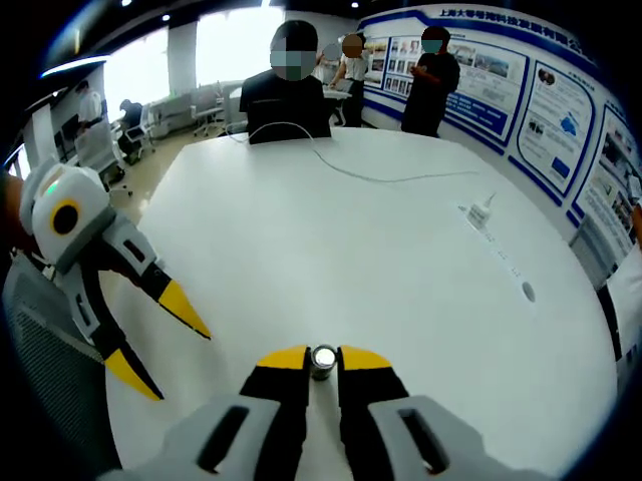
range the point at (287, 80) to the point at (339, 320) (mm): 821
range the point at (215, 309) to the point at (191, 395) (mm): 91
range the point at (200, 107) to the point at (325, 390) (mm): 4276
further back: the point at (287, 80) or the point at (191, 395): point at (287, 80)
